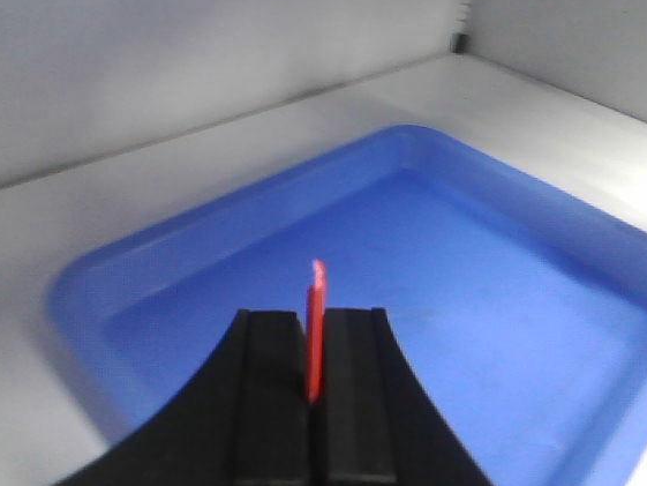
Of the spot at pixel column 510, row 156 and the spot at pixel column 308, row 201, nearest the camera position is the spot at pixel column 308, row 201.
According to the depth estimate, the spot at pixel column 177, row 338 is 0.302 m from the camera.
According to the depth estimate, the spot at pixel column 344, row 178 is 0.421 m from the camera.
